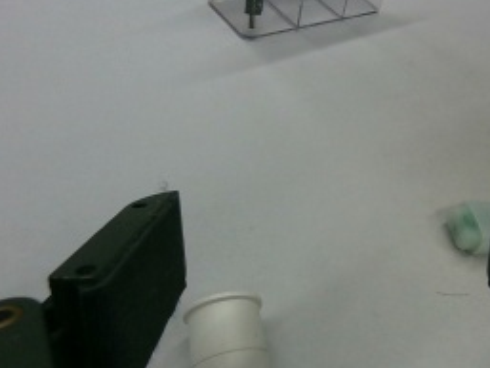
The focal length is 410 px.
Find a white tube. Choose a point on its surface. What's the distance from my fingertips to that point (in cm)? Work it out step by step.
Where the fingertips would meet: at (342, 208), depth ~ 11.2 cm
White tube: at (222, 319), depth ~ 12.8 cm
Ahead = object depth - fingertip depth = 12.8 - 11.2 = 1.6 cm
Right of the fingertips ~ -3.6 cm
Down from the fingertips ~ 3.5 cm
Straight-line distance = sqrt(ahead**2 + right**2 + down**2) = sqrt(1.6**2 + (-3.6)**2 + 3.5**2) = 5.3 cm
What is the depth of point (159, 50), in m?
0.254
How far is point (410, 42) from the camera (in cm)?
31.2
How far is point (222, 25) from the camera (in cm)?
28.4
